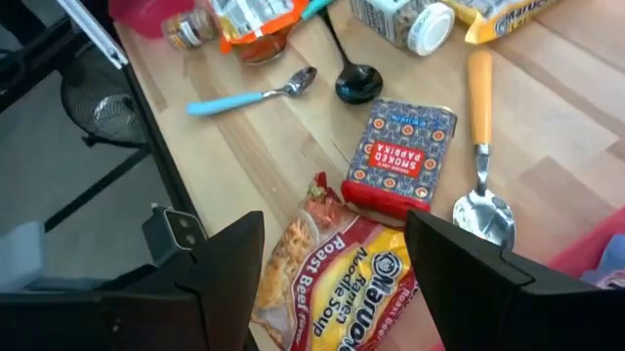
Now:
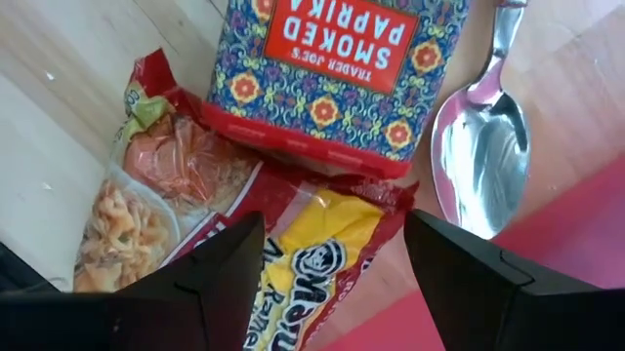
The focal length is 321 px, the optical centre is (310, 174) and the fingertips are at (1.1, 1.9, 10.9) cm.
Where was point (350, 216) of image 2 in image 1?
[400, 241]
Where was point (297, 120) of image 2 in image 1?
[378, 185]
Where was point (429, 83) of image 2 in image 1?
[432, 173]
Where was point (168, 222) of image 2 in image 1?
[315, 237]
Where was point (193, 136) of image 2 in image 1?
[332, 203]
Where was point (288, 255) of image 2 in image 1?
[370, 256]
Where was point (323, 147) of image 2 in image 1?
[389, 194]
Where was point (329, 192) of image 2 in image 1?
[390, 229]
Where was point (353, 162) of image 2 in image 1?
[401, 201]
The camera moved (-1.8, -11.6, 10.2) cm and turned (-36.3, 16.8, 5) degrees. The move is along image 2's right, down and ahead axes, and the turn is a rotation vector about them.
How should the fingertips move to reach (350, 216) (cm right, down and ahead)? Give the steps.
In image 1: (400, 241)
Lens distortion: small
With the camera's turn undone = (400, 241) rotated by (36.3, -16.8, -5) degrees = (300, 23)
Disparity in y = 23 - 216 = -193 px
Pixels from centre = 23 - 174 = -151 px
Depth = (focal length * move down - pixels from centre * move ahead) / disparity = (321 * (-11.6) - (-151) * 10.2) / (-193) = (-3723.6 - (-1540.2)) / (-193) = -2183.4 / (-193) = 11.3 cm
Right of the camera = (x - centre x) * depth / focal length = (350 - 310) * 11.3 / 321 = 1.4 cm
Down from the camera = (y - centre y) * depth / focal length = (216 - 174) * 11.3 / 321 = 1.5 cm
From the fingertips = (right, down, depth) - fingertips = (1.4, 1.5, 11.3) - (1.1, 1.9, 10.9) = (0.3, -0.4, 0.4) cm
Would closing now pinch that exact spot? yes
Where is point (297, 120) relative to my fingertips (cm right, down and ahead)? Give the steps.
In image 1: (378, 185)
Lens distortion: small
With the camera's turn undone = (378, 185) rotated by (36.3, -16.8, -5) degrees = (274, -48)
Disparity in y = -48 - 120 = -168 px
Pixels from centre = -48 - 174 = -222 px
Depth = (focal length * move down - pixels from centre * move ahead) / disparity = (321 * (-11.6) - (-222) * 10.2) / (-168) = (-3723.6 - (-2264.4)) / (-168) = -1459.2 / (-168) = 8.7 cm
Right of the camera = (x - centre x) * depth / focal length = (297 - 310) * 8.7 / 321 = -0.4 cm
Down from the camera = (y - centre y) * depth / focal length = (120 - 174) * 8.7 / 321 = -1.5 cm
From the fingertips = (right, down, depth) - fingertips = (-0.4, -1.5, 8.7) - (1.1, 1.9, 10.9) = (-1.5, -3.4, -2.2) cm
Would closing now pinch that exact spot? no
